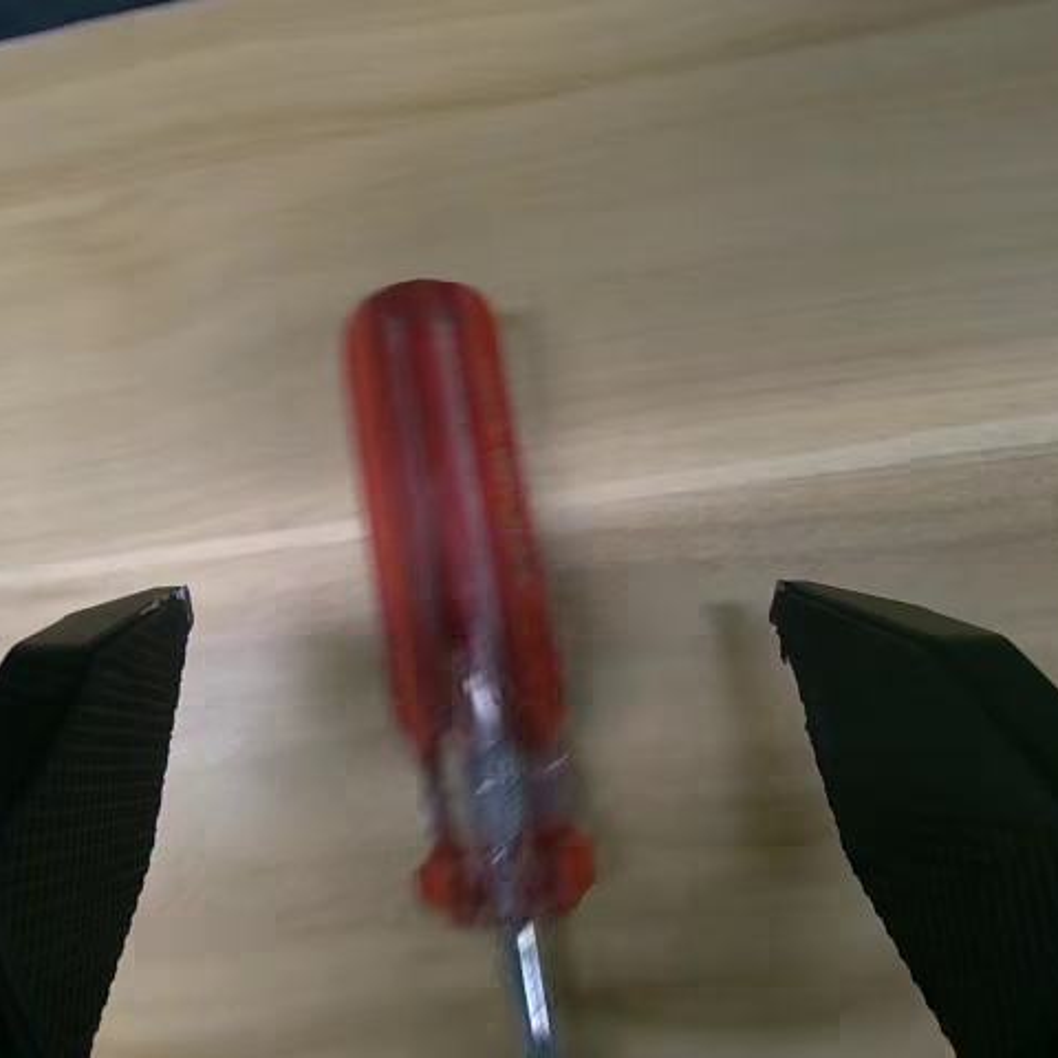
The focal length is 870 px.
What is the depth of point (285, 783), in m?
0.137
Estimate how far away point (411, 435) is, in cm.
12.9
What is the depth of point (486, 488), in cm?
12.6
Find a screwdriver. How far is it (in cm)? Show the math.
Pixel: (452, 642)
Edge pixels: (391, 681), (559, 657)
Apparent size = √((559 - 391)² + (681 - 657)²) = 170 px
Physical size ≈ 2.4 cm
Depth = focal length × physical size / apparent size = 870 × 2.4 / 170 = 12.3 cm
